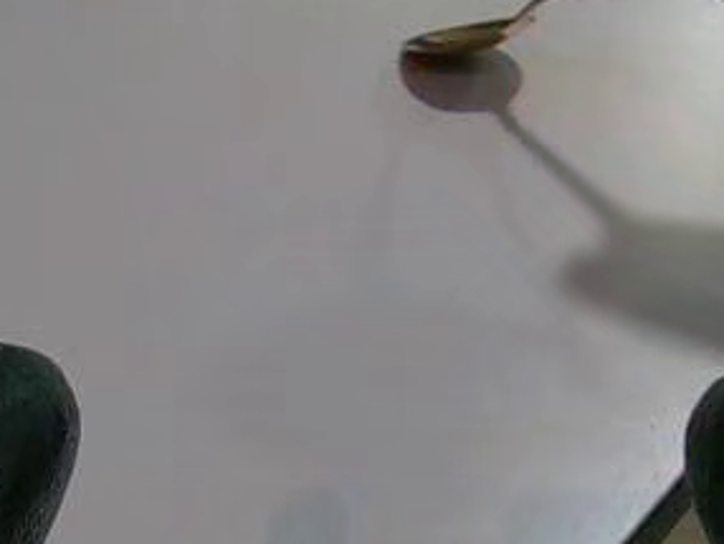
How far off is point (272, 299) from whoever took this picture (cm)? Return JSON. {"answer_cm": 27.9}
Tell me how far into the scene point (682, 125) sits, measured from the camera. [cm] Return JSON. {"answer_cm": 32.6}
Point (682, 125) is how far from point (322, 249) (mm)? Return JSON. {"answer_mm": 121}
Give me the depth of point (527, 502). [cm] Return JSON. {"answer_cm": 21.6}
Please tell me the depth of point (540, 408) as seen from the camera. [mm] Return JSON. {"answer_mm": 237}
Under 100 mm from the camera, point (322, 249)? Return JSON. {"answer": false}
